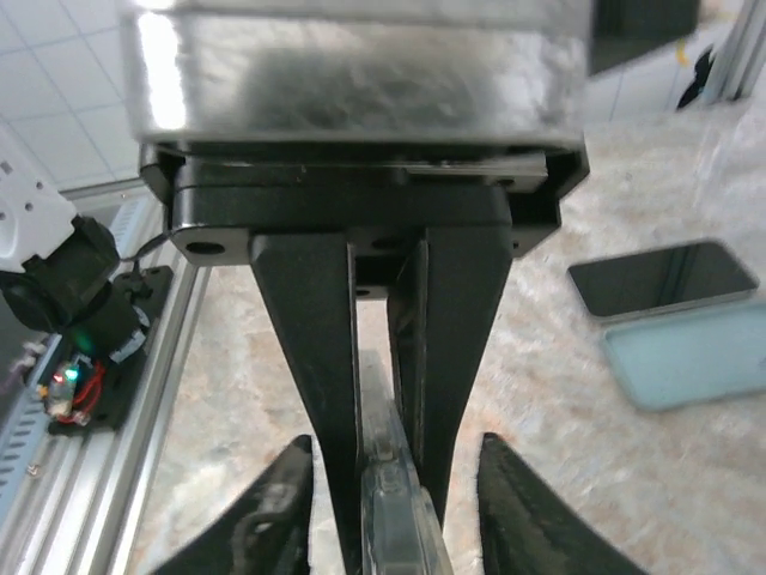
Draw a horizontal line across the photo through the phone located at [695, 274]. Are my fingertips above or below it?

Below.

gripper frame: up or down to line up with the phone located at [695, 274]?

Down.

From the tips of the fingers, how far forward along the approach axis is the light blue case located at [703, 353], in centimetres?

Around 24.1 centimetres.

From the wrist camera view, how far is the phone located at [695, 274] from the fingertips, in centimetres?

Around 42.0 centimetres.

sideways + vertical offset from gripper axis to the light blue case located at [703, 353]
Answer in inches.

Right by 9.7 inches; down by 5.3 inches.

